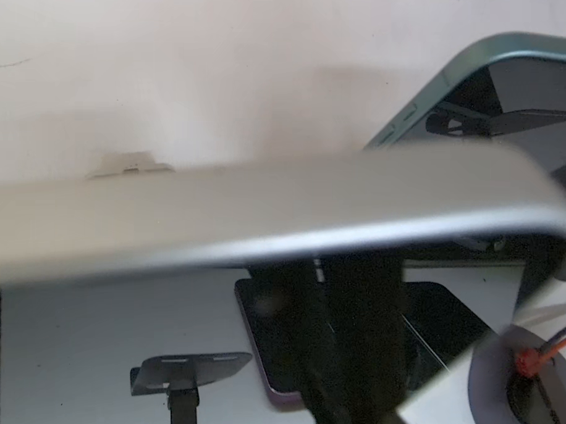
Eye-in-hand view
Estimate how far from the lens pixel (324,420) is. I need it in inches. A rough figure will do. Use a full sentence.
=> The distance from the camera to pixel (324,420) is 3 inches.
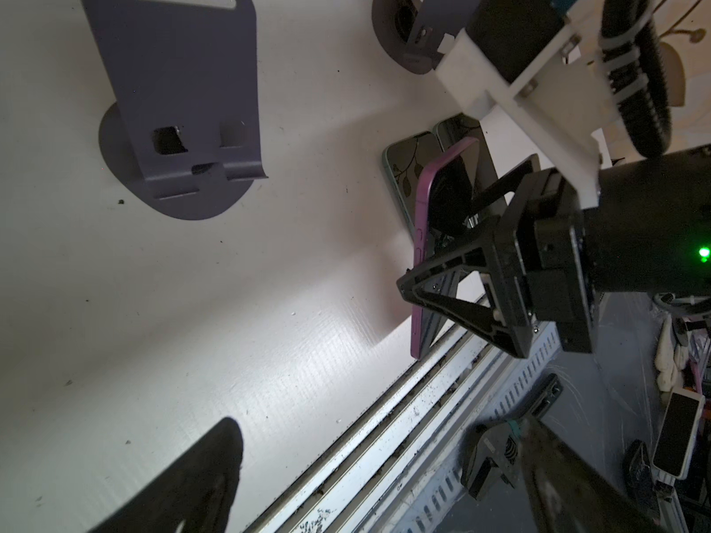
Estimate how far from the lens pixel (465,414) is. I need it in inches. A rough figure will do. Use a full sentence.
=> The distance from the camera to pixel (465,414) is 12 inches.
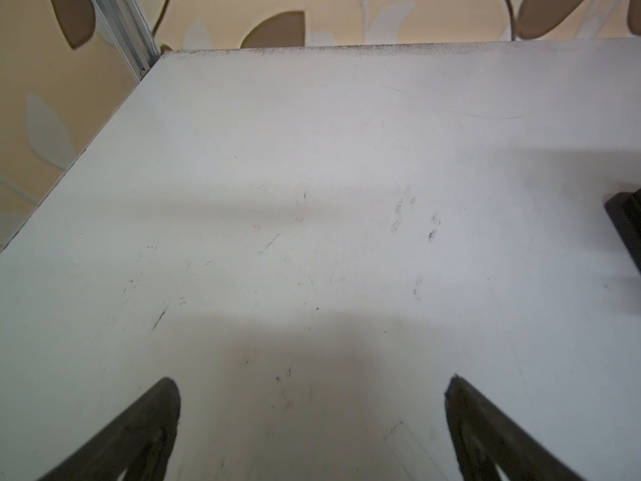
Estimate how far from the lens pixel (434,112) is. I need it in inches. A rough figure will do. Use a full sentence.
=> The distance from the camera to pixel (434,112) is 10 inches.
